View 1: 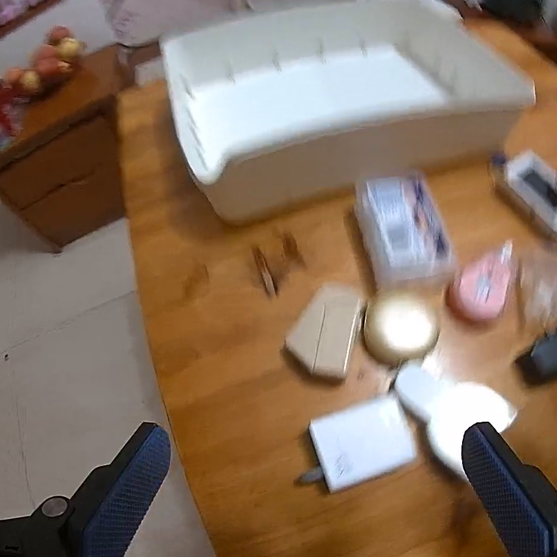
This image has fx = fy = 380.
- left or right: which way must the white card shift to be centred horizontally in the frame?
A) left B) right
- A
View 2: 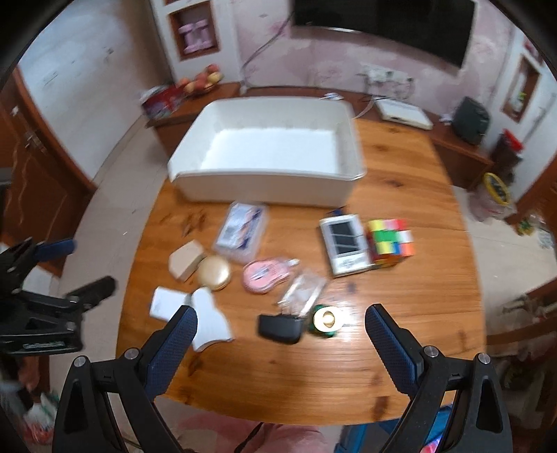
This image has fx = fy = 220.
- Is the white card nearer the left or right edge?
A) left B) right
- A
